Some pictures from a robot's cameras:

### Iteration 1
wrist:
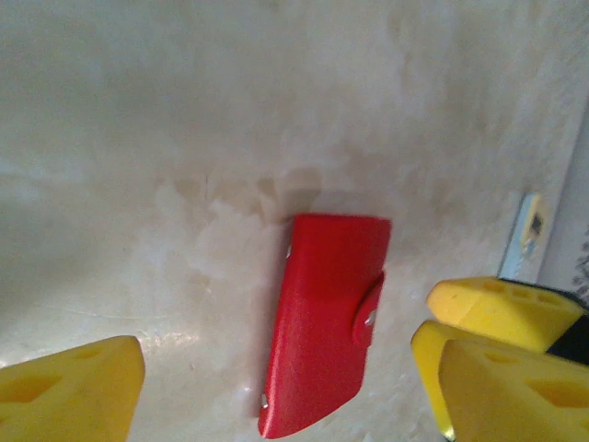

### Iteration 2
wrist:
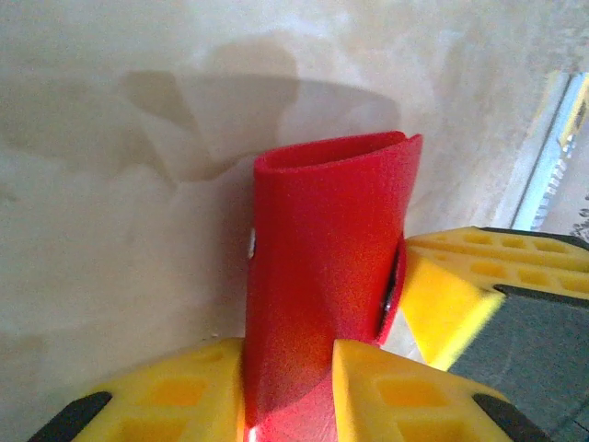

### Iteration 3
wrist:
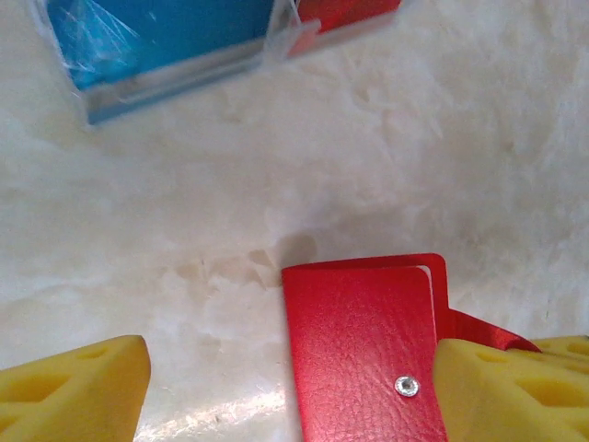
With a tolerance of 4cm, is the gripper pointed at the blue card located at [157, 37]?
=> No.
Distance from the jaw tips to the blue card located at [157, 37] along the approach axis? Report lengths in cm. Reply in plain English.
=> Roughly 7.7cm.
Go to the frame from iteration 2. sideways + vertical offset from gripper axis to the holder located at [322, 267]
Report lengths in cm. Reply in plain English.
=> Translate 0.7cm right and 2.9cm up.
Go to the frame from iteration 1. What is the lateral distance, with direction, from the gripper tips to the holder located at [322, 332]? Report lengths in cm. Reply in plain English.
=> 1.5cm right, approximately.
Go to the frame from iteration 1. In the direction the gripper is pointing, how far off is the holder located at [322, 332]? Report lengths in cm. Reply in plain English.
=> I'd say 6.7cm.
